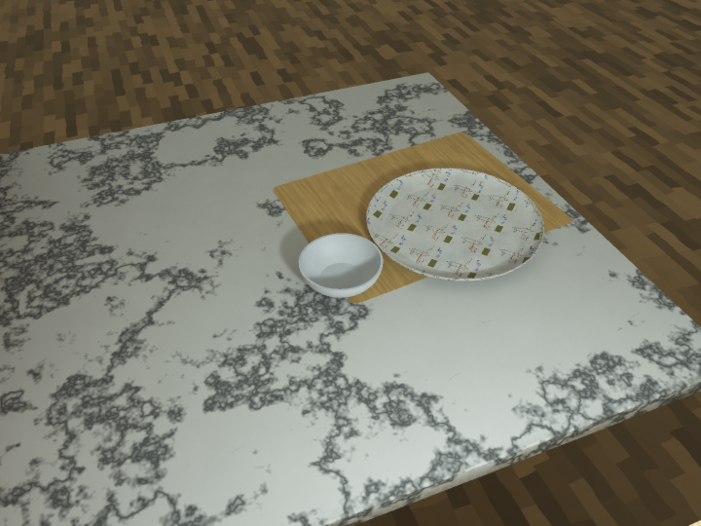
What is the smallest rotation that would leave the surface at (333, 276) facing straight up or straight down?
0 degrees
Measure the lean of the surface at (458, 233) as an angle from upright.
90 degrees
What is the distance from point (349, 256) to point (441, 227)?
6 inches
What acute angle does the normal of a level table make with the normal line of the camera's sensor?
47 degrees
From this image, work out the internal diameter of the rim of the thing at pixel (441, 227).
10 inches
